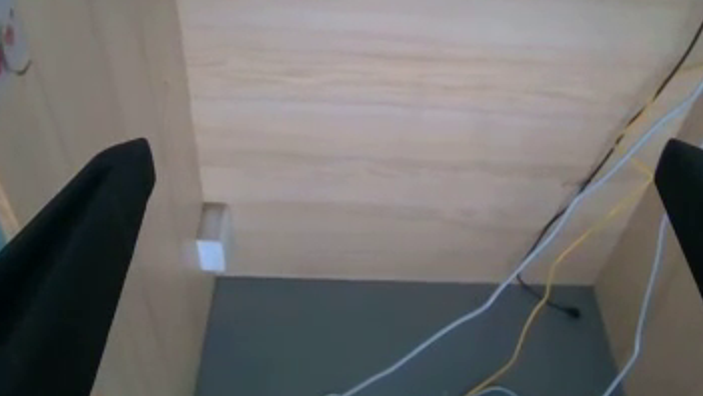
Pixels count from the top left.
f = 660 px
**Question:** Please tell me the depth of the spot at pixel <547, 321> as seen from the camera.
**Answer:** approx. 126.2 centimetres

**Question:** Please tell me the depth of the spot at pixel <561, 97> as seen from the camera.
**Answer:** approx. 98.5 centimetres

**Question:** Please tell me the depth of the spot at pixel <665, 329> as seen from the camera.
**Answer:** approx. 106.4 centimetres

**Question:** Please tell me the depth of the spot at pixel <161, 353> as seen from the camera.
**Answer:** approx. 84.2 centimetres

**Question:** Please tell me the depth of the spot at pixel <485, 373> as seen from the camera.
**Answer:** approx. 119.1 centimetres

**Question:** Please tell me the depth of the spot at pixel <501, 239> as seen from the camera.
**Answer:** approx. 122.3 centimetres

